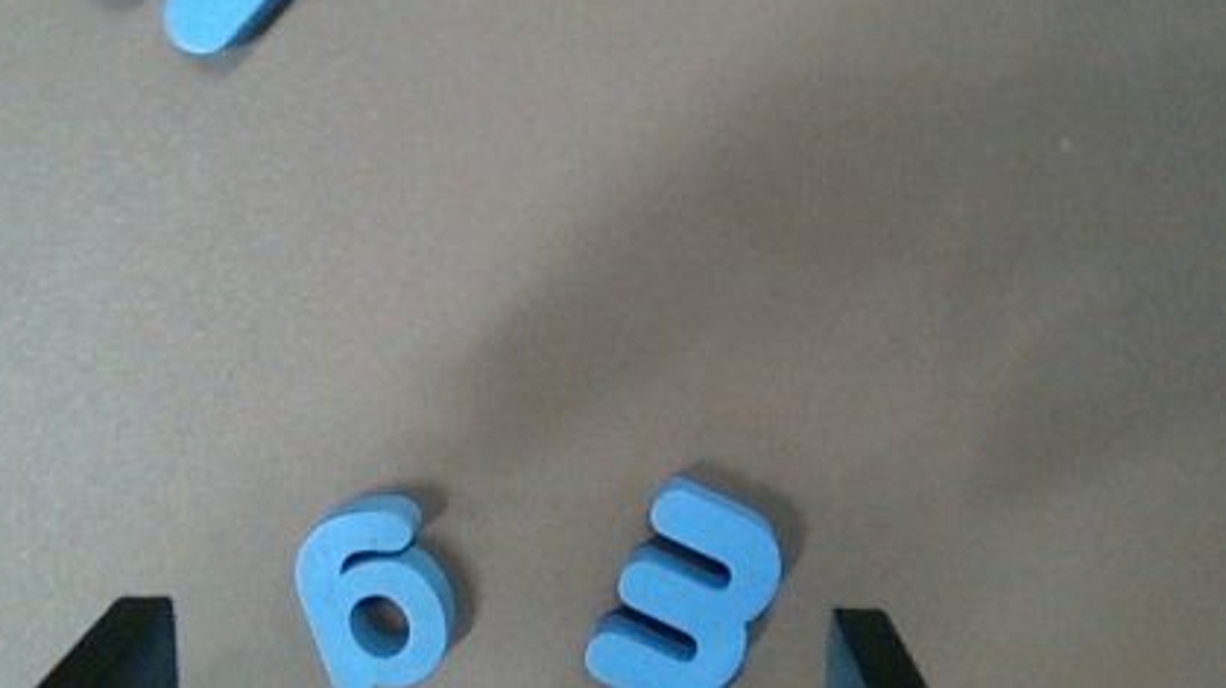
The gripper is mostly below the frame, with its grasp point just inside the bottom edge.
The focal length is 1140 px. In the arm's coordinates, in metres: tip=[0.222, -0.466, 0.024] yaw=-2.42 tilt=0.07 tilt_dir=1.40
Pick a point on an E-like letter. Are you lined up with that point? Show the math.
E-like letter: pixel (683, 595)
Going straight down, the gripper lands at: (525, 568)
Offset right in the picture ≈ 0.027 m
Offset up in the picture ≈ -0.001 m
Picture right, in the arm's axes = (cos(yaw), sin(yaw)) = (cos(-2.42), sin(-2.42)) = (-0.751, -0.661)
Picture up, in the arm's axes = (-sin(yaw), cos(yaw)) = (0.661, -0.751)
Move = offset right × picture right + offset up × picture up = 0.027 × (-0.751, -0.661) + (-0.001) × (0.661, -0.751) = (-0.021, -0.017) m
Target = tip + move = (0.222, -0.466) + (-0.021, -0.017) = (0.201, -0.483) m
Length of the move = √((-0.021)² + (-0.017)²) = 0.027 m
Lined up (within 0.02 m)? 0.027 ≥ 0.02, so no
